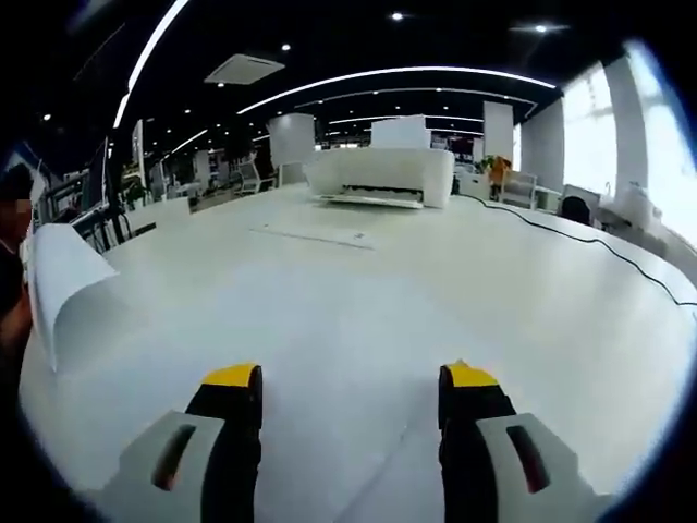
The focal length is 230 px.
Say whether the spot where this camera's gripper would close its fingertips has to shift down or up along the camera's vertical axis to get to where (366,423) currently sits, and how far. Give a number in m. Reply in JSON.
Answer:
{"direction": "down", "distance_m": 0.024}

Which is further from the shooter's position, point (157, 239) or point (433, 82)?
point (433, 82)

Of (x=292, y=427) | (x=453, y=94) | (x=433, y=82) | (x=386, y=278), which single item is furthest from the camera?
(x=453, y=94)

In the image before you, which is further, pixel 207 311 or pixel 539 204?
pixel 539 204

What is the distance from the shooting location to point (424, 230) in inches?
15.11

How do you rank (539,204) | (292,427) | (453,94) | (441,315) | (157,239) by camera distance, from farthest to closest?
(453,94)
(539,204)
(157,239)
(441,315)
(292,427)

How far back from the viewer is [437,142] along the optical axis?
5.093m

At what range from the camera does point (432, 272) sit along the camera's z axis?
0.241 metres

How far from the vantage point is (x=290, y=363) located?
13.3 cm

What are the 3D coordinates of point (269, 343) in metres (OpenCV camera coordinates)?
(-0.057, 0.056, 0.149)

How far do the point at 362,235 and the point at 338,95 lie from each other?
561.7 cm

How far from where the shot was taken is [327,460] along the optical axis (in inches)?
2.97

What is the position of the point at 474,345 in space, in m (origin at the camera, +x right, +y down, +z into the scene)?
(0.088, 0.057, 0.137)

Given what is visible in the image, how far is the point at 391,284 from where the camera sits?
22.1cm

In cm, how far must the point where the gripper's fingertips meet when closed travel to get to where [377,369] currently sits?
1.0

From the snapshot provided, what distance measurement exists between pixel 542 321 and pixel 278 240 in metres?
0.371

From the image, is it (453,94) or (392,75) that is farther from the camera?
(453,94)

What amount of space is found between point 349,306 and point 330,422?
10.5 cm

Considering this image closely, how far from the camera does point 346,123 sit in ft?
16.928

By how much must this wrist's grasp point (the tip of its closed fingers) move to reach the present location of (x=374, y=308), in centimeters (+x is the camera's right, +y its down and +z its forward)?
(0.9, -1.9, 5.9)

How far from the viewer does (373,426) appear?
0.093 meters

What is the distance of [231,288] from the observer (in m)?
0.222

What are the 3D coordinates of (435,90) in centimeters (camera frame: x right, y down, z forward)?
(185.3, -376.1, 366.0)

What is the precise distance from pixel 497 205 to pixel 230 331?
80.9cm

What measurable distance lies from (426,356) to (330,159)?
0.576m

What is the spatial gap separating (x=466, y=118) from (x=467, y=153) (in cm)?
98.8

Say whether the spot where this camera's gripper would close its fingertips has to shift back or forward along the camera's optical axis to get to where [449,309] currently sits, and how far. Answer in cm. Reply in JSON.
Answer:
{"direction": "forward", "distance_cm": 5.1}
